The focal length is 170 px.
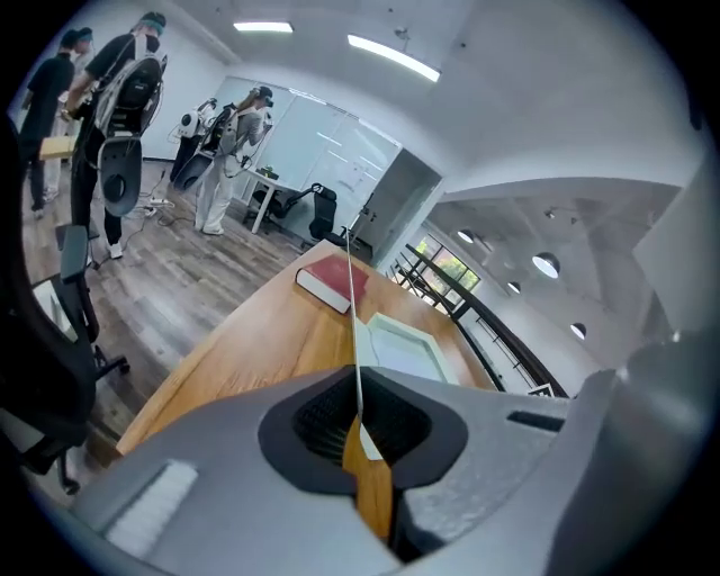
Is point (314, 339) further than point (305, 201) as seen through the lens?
No

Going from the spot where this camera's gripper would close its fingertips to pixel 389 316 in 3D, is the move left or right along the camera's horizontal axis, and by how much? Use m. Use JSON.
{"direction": "right", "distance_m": 0.115}

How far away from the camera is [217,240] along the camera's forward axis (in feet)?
4.829

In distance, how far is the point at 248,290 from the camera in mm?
1239

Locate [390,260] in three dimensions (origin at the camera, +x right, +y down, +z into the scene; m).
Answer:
(0.652, -0.455, 3.145)

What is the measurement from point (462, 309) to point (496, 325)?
1.111ft

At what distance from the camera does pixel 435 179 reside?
2.758m

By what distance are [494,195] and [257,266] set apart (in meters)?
2.782

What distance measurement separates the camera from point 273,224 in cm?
277.8

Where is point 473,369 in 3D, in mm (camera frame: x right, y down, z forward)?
(523, 383, 626)

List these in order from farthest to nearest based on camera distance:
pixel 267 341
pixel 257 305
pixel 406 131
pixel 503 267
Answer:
pixel 503 267 → pixel 406 131 → pixel 257 305 → pixel 267 341

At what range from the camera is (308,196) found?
2759mm

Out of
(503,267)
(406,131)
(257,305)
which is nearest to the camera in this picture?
(257,305)

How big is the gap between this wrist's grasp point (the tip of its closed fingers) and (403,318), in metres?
0.587

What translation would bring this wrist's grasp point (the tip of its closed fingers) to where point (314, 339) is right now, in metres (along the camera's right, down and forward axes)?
(-0.093, 0.058, 0.218)

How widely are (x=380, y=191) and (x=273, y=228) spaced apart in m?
3.910

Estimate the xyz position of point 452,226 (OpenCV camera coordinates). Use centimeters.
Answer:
(311.8, -187.2, 489.8)

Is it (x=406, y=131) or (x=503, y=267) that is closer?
(x=406, y=131)

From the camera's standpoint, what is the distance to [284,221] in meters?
2.913

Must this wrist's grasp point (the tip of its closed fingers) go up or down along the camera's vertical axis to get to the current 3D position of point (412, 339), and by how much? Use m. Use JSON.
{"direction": "down", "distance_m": 0.113}

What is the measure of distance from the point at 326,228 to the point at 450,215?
14.316 feet

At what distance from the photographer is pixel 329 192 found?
8.231ft

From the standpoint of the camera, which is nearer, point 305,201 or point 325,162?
point 325,162

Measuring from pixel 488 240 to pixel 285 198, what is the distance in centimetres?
551.5

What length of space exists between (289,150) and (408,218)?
2.525 metres

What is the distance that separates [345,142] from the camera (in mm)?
2336

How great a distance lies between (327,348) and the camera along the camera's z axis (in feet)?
1.076
